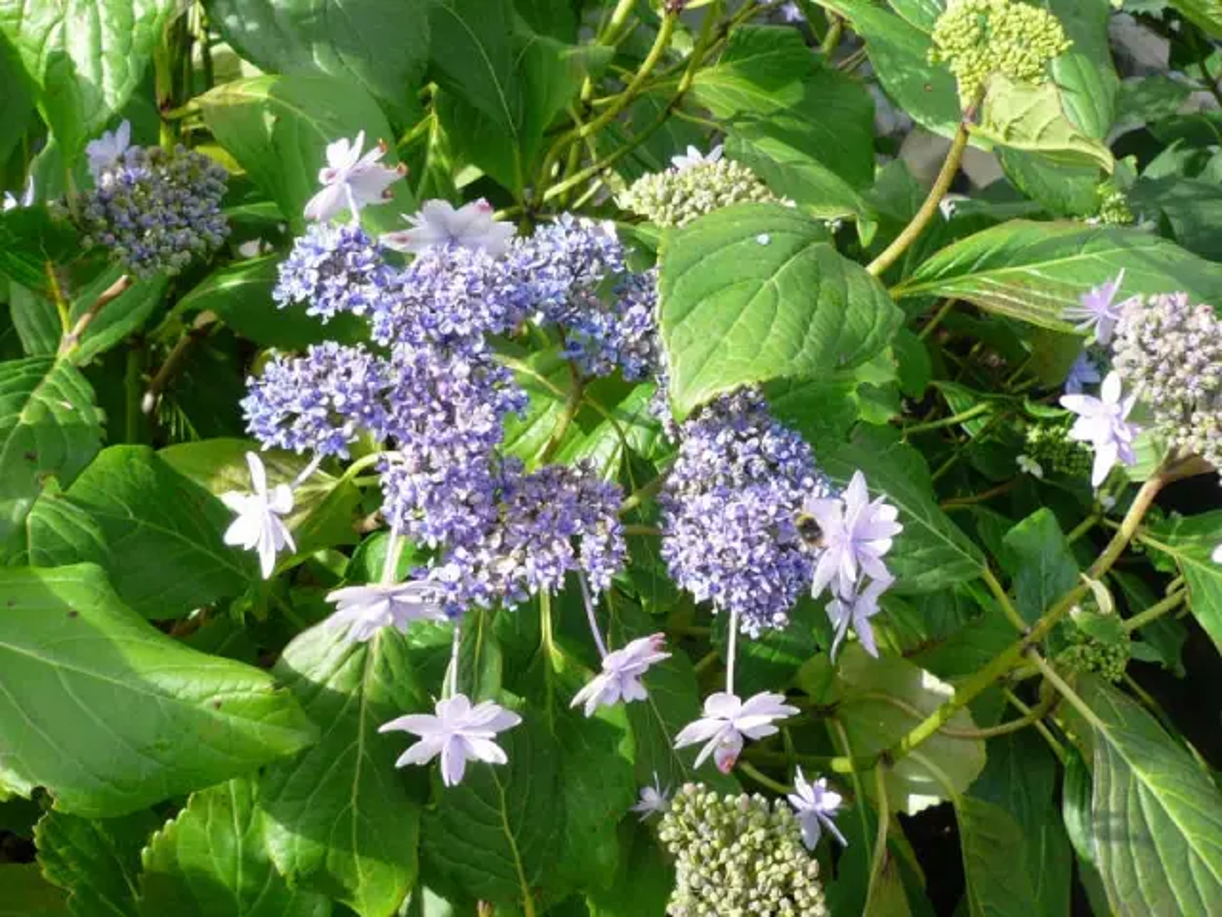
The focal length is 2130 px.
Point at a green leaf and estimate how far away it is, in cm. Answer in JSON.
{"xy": [762, 304], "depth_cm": 61.4}
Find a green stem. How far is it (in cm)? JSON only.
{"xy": [928, 203], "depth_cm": 69.1}
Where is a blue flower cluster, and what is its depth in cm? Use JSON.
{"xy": [461, 394], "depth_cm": 58.4}
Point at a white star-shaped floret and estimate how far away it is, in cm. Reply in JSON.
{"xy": [455, 736], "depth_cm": 62.3}
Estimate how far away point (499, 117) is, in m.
0.809
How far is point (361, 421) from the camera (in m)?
0.586
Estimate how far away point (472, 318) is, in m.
0.587
